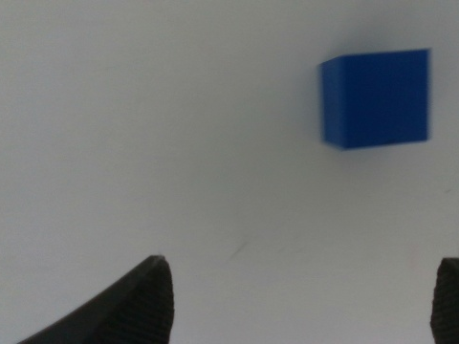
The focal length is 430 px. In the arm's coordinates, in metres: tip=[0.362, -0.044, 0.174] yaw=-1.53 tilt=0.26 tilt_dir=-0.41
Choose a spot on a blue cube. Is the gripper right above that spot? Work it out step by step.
Blue cube: at (373, 82)
Spot straight below the gripper: (262, 189)
Gap right in the picture: about 0.055 m
Gap up in the picture: about 0.065 m
Picture right, in the arm's axes = (cos(yaw), sin(yaw)) = (cos(-1.53), sin(-1.53)) = (0.041, -0.999)
Picture up, in the arm's axes = (-sin(yaw), cos(yaw)) = (0.999, 0.041)
Move = gap right * picture right + gap up * picture up = 0.055 * (0.041, -0.999) + 0.065 * (0.999, 0.041) = (0.067, -0.052) m
New position = tip + move = (0.362, -0.044) + (0.067, -0.052) = (0.429, -0.096) m
Distance to move = sqrt(0.067^2 + (-0.052)^2) = 0.085 m
Lined up (within 0.02 m)? 0.085 >= 0.02, so no
